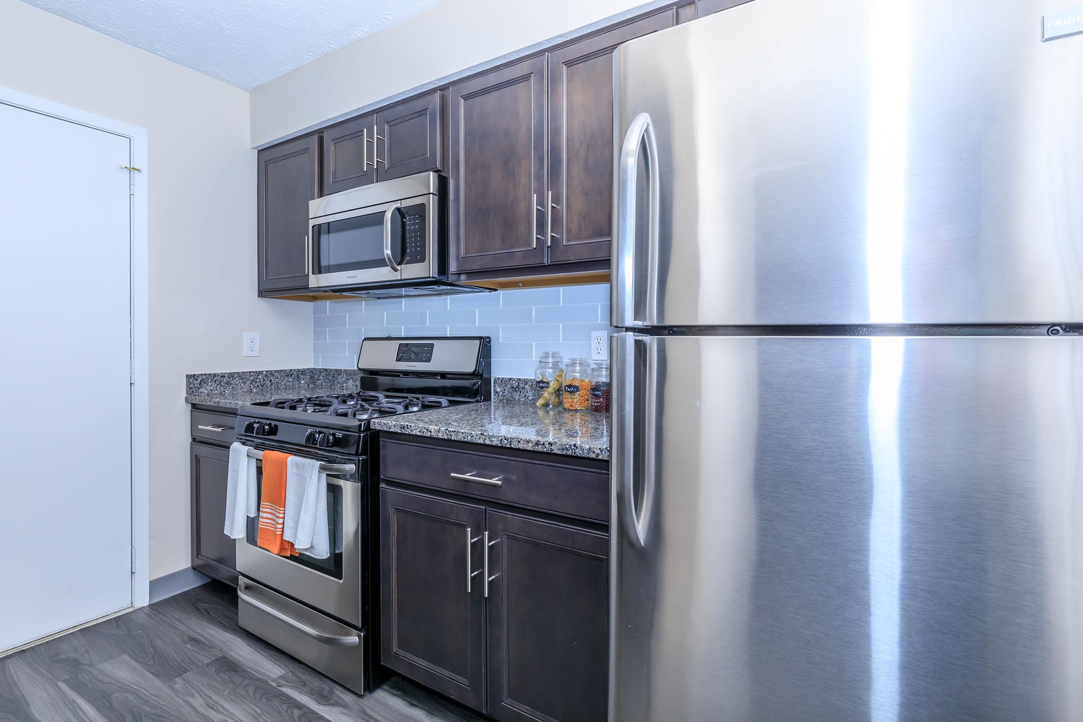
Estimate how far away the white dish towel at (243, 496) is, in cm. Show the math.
Edge pixels: (245, 445), (238, 539)
True size ≈ 35.6 cm
Size in pixels = √((245 − 238)² + (539 − 445)²) = 94 px
Focal length ≈ 540 px
Distance from the camera = focal length × true size / size in pixels = 540 × 35.6 / 94 = 204.5 cm
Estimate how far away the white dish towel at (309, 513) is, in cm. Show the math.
Edge pixels: (306, 458), (306, 554)
True size ≈ 31.9 cm
Size in pixels = 554 − 458 = 96 px
Distance from the camera = focal length × true size / size in pixels = 540 × 31.9 / 96 = 179.4 cm
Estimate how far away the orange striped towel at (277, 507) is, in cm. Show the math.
Edge pixels: (270, 450), (277, 554)
True size ≈ 37.1 cm
Size in pixels = √((277 − 270)² + (554 − 450)²) = 104 px
Distance from the camera = focal length × true size / size in pixels = 540 × 37.1 / 104 = 192.6 cm
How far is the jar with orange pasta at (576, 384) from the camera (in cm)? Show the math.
Edge pixels: (578, 358), (575, 410)
True size ≈ 19.0 cm
Size in pixels = √((578 − 575)² + (410 − 358)²) = 52 px
Distance from the camera = focal length × true size / size in pixels = 540 × 19.0 / 52 = 197.3 cm
